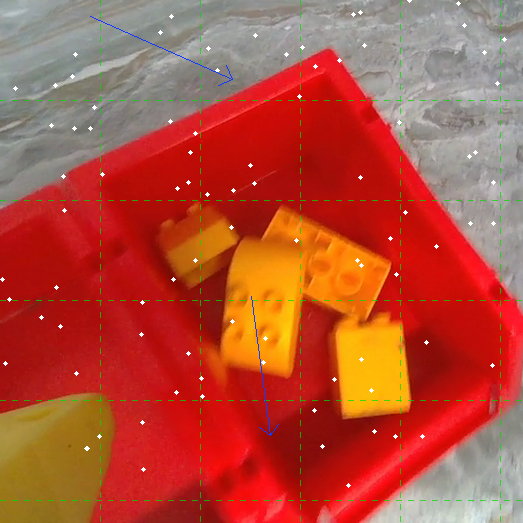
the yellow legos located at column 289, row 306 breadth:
3.3 centimeters
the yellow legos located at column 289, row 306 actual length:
6.0 centimeters
